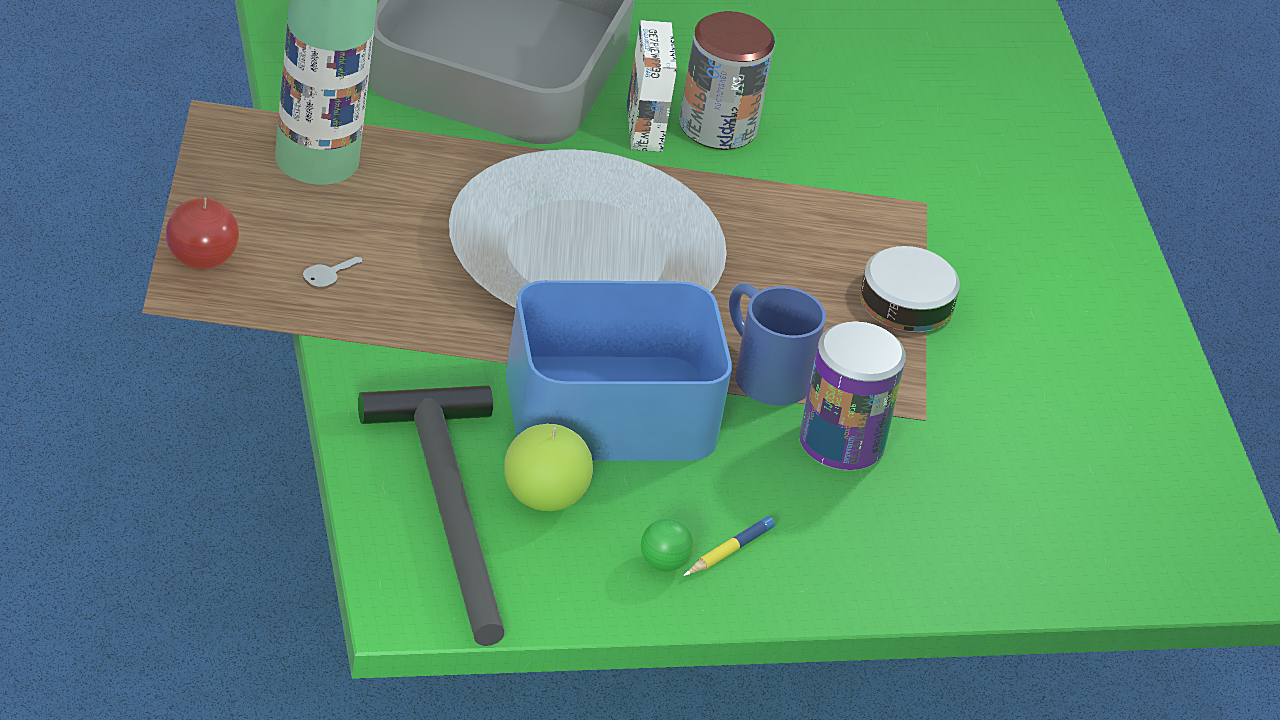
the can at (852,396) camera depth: 3.38m
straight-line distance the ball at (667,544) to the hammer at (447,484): 0.19m
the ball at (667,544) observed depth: 3.29m
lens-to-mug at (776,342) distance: 3.45m
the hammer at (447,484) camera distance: 3.33m
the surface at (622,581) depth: 3.30m
